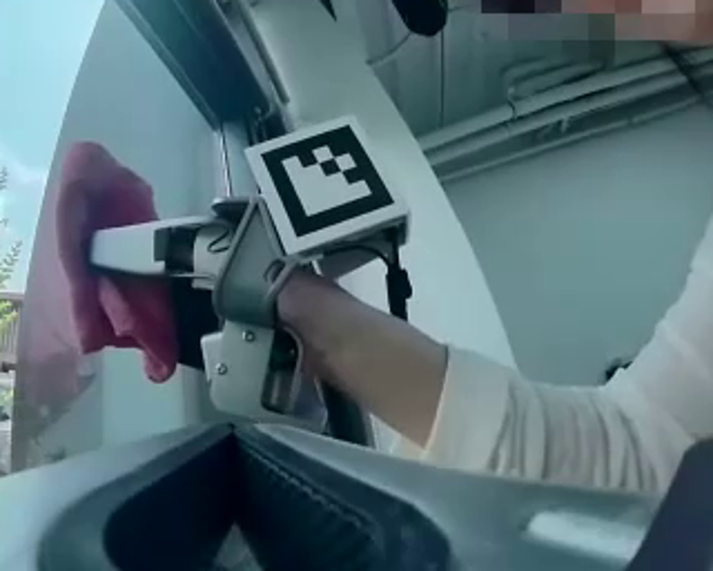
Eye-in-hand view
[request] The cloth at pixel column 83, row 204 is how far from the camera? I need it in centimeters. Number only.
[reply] 16.5
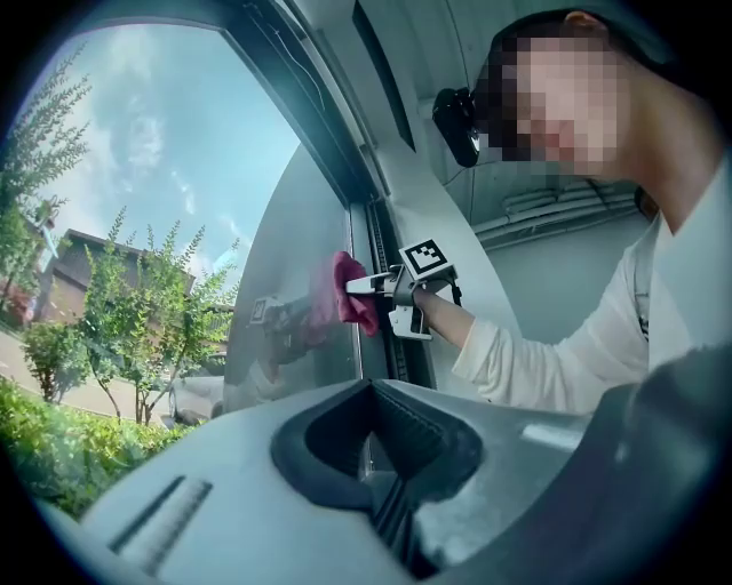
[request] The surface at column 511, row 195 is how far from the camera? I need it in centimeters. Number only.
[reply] 159.1
